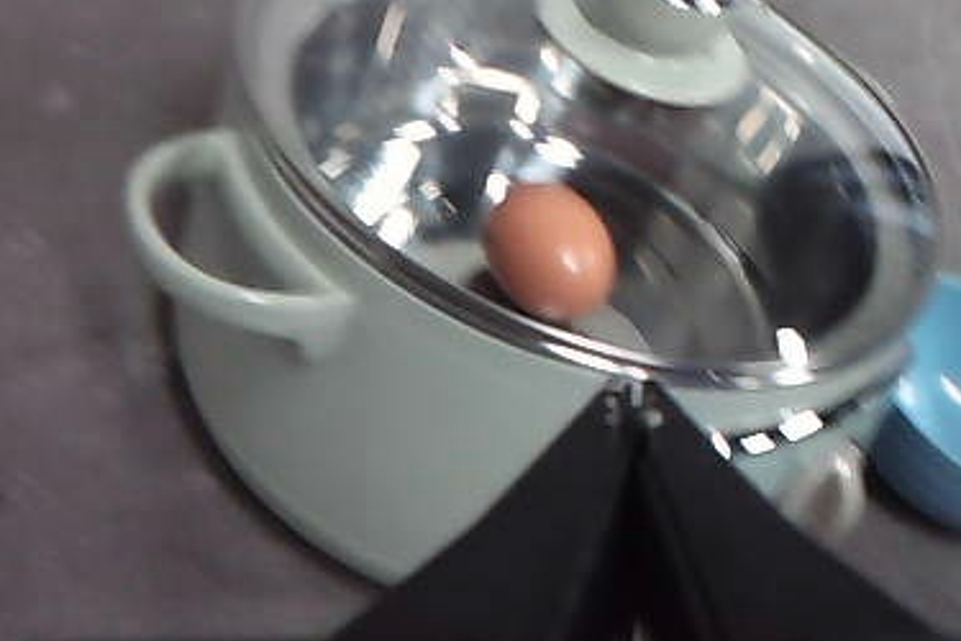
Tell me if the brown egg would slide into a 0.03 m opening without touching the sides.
No
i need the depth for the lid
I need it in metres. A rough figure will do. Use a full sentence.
In this image, the depth of the lid is roughly 0.44 m.
